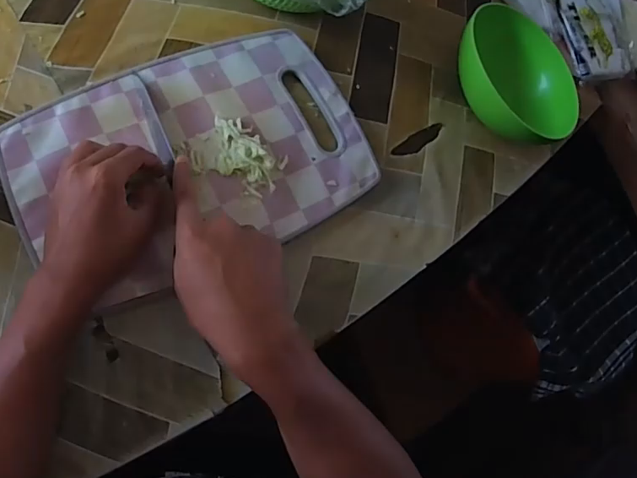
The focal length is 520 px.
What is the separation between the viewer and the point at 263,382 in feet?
1.211

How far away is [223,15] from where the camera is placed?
554 mm

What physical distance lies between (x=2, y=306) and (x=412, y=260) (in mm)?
415

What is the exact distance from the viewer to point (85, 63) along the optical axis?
0.473 m

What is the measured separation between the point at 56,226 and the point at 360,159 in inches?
12.55

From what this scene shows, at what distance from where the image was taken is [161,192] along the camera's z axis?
1.445ft

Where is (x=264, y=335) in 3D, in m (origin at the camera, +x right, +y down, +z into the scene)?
(-0.037, 0.069, 0.370)

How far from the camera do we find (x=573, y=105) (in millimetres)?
626

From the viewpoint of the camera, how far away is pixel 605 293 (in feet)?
3.100

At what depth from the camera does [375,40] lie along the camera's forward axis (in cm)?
63.2

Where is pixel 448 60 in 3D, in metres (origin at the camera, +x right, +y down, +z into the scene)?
(0.193, -0.234, 0.674)

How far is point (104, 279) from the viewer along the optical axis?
0.388 meters

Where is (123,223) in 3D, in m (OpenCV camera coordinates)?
(-0.155, -0.012, 0.394)

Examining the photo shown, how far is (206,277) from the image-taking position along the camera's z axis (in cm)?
37.4
